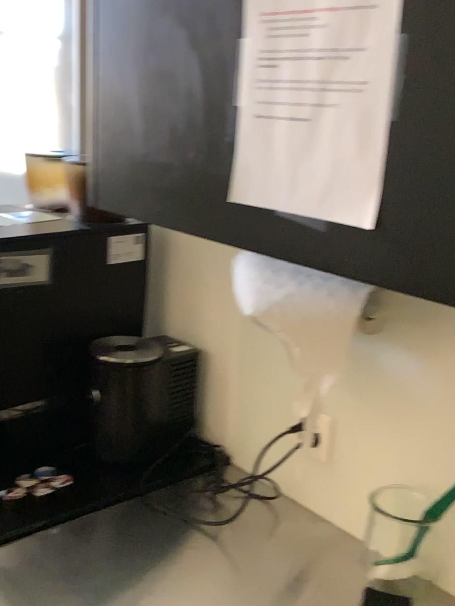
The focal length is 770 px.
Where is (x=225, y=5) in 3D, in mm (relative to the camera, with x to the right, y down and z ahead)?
(-2, -347, 888)

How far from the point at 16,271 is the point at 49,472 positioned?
14.8 inches

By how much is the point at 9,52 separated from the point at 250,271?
1.23 meters

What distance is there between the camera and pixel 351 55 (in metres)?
0.77

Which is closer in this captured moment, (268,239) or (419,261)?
(419,261)

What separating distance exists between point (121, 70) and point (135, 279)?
0.57 m

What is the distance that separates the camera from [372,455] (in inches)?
50.5

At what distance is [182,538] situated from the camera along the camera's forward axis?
128cm

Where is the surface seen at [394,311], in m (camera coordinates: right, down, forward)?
(0.25, 0.01, 1.15)

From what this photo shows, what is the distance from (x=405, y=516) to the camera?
1.24 m

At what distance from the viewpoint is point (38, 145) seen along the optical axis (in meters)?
1.98

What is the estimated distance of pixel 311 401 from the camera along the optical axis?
1.38 meters

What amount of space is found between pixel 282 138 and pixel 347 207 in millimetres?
127

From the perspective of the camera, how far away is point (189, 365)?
151 cm

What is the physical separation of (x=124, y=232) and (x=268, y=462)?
0.53 metres

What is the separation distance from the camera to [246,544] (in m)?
1.30

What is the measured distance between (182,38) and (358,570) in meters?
0.87

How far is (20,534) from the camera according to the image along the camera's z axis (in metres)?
1.24

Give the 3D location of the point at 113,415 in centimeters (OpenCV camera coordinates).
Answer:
(-22, 21, 146)
